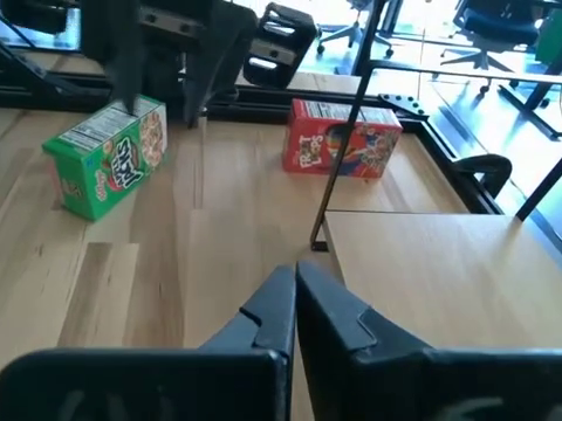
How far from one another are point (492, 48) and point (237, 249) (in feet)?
12.194

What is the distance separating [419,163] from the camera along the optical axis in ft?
1.690

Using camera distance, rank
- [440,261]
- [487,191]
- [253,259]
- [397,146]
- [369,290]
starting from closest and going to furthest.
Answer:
[369,290], [440,261], [253,259], [487,191], [397,146]

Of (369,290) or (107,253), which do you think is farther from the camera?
(107,253)

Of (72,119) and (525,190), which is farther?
(525,190)

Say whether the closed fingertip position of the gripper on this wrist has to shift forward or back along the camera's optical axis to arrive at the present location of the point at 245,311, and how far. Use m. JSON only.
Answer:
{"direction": "back", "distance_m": 0.037}

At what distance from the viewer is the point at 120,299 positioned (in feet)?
0.958

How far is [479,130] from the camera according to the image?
2.641 m

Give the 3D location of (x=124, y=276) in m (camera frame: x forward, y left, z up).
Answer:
(0.308, 0.131, -0.055)

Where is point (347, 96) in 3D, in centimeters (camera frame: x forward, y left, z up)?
(59.6, -10.2, 17.8)

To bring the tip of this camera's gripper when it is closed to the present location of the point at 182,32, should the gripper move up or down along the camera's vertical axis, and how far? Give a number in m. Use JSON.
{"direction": "up", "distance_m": 0.132}

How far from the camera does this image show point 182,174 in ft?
1.369

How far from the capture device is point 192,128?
0.491 m

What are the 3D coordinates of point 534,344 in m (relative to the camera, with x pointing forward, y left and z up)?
(0.277, -0.180, -0.096)

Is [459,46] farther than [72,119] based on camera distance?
Yes

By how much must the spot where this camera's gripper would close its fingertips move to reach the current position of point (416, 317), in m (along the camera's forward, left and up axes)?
(0.167, -0.092, -0.058)

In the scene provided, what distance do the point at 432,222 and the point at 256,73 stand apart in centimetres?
20.5

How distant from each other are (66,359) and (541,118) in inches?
137.17

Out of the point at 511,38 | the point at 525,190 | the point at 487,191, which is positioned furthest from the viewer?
the point at 511,38

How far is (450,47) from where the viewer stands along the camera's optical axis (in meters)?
3.476

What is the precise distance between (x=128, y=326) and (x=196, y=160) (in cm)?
22.0

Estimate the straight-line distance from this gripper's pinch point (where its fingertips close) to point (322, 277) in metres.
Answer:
0.019

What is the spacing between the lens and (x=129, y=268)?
314 mm

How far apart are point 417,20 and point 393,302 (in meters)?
3.972

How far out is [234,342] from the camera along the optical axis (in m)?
0.061

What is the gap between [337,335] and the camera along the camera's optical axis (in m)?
0.065

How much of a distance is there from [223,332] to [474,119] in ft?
10.125
